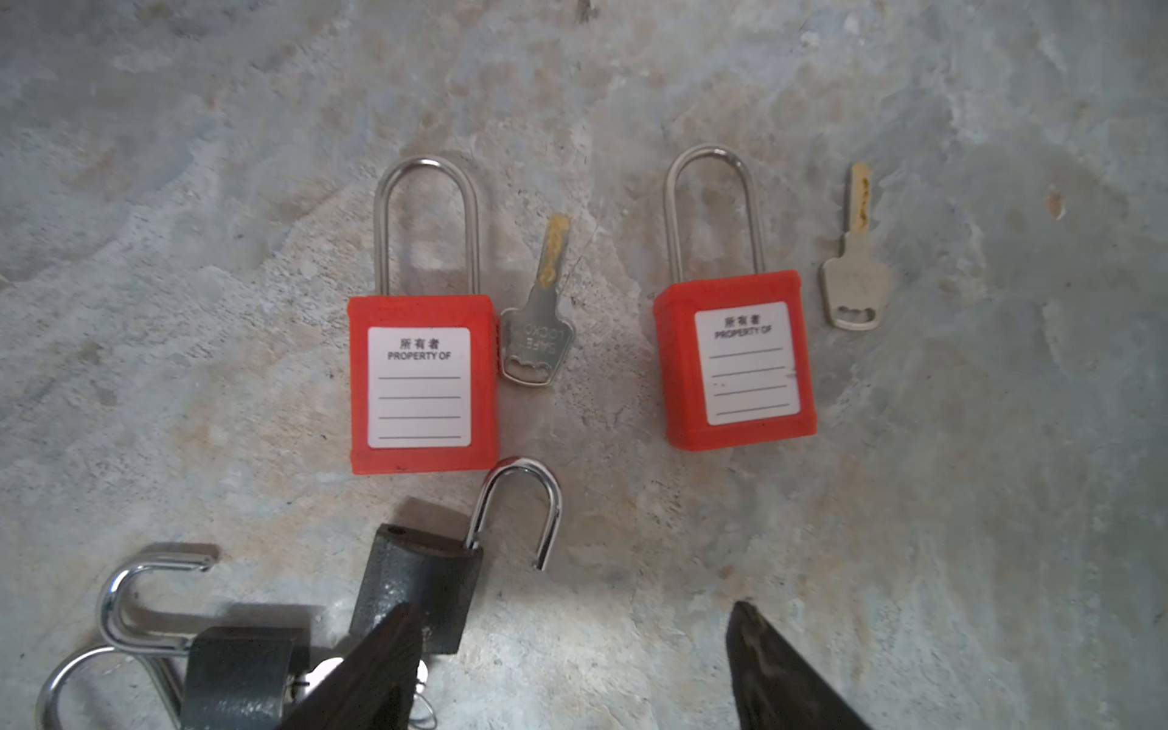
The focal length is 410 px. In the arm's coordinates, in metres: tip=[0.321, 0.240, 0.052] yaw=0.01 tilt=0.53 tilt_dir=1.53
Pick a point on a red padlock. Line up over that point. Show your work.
Red padlock: at (421, 386)
Going straight down, the gripper lands at: (555, 567)
Offset right in the picture ≈ -0.036 m
Offset up in the picture ≈ 0.053 m
Picture right, in the arm's axes = (cos(yaw), sin(yaw)) = (cos(0.01), sin(0.01)) = (1.000, 0.010)
Picture up, in the arm's axes = (-sin(yaw), cos(yaw)) = (-0.010, 1.000)
Move = offset right · picture right + offset up · picture up = -0.036 · (1.000, 0.010) + 0.053 · (-0.010, 1.000) = (-0.037, 0.053) m
Target = tip + move = (0.321, 0.240) + (-0.037, 0.053) = (0.284, 0.293) m
Distance to move = √((-0.037)² + 0.053²) = 0.065 m
Lined up already (within 0.02 m)? 0.065 ≥ 0.02, so no
